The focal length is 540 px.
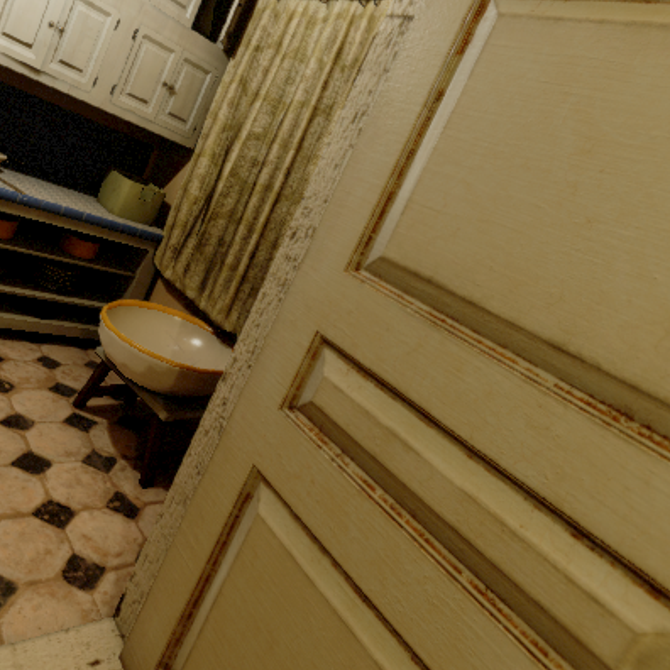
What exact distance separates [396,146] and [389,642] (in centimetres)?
99

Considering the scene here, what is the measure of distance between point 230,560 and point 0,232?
226cm

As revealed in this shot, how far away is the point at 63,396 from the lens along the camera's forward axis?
2.65 m

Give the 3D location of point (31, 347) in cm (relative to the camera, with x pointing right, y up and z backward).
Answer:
(-169, -6, -292)

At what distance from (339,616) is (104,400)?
206cm

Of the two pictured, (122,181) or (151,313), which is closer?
(151,313)

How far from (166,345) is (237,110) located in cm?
137

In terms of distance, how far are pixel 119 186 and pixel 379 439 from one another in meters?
2.60

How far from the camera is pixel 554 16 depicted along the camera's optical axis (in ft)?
3.24

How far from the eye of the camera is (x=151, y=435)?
7.64 ft

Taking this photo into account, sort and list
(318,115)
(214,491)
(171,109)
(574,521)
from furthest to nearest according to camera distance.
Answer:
1. (171,109)
2. (318,115)
3. (214,491)
4. (574,521)

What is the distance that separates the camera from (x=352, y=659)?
1122 mm

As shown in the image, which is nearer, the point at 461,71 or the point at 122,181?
the point at 461,71

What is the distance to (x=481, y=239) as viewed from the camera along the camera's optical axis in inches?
40.8

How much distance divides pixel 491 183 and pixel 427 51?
14.8 inches

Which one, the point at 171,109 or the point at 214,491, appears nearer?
the point at 214,491

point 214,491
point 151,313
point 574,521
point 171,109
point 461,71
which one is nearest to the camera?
point 574,521

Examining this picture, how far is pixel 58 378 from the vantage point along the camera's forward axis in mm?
2778

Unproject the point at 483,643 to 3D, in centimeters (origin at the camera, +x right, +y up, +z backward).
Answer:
(23, -49, -97)

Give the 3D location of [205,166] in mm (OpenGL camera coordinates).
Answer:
(-758, 986, -2996)

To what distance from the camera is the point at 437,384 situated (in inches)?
41.9

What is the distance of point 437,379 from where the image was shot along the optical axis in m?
1.07

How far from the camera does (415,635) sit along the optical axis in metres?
1.05
